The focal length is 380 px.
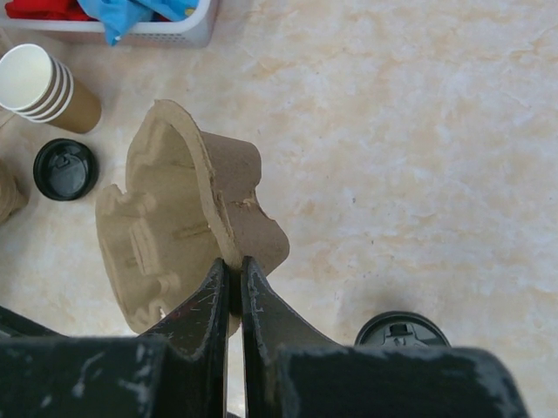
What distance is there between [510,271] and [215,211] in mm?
426

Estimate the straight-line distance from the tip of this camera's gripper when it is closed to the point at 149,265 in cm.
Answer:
5.4

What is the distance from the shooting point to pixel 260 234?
6.49 inches

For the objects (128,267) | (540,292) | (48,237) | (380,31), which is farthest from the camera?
(48,237)

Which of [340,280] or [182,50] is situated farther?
[182,50]

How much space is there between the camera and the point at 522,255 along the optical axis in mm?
443

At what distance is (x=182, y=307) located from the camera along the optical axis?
0.300 ft

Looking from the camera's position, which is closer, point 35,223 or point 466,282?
point 466,282

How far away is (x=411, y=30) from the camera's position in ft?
1.655

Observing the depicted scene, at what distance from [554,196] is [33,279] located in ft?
2.303

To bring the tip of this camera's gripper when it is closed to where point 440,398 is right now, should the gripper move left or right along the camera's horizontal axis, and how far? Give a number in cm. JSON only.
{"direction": "right", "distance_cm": 2.9}

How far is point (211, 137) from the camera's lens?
14.8 centimetres

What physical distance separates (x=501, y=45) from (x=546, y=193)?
0.188 meters

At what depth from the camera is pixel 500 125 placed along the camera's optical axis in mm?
469

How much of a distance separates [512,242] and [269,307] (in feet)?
1.455

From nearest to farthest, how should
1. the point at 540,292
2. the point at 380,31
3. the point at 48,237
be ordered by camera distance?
the point at 540,292 < the point at 380,31 < the point at 48,237

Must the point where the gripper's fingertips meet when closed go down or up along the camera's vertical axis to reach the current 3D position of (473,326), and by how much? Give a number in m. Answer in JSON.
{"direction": "down", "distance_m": 0.112}

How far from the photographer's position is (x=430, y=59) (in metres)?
0.494

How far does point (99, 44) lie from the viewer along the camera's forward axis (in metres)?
0.584

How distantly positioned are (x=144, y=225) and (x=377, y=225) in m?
0.352

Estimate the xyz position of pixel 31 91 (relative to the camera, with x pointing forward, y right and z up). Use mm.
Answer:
(437, -304, 145)

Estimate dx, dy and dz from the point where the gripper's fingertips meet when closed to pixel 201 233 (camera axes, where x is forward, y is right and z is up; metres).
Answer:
(0.038, -0.022, 0.009)

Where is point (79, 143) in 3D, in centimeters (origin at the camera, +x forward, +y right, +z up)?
(53.3, -29.5, 9.7)

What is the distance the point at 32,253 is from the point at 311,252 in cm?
42.8

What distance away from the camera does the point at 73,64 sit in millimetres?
588

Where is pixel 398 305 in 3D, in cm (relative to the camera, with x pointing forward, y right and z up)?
(45.6, 14.0, -11.4)
